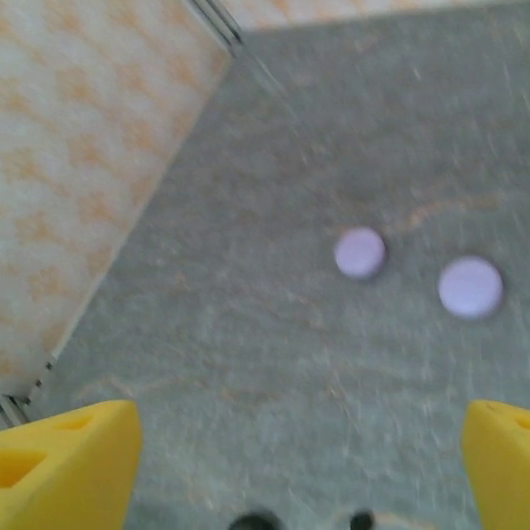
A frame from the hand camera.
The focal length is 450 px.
Determine whether the small lilac disc at pixel [471, 283] is within 20 centimetres of the end-effector fingertips. True or false?

false

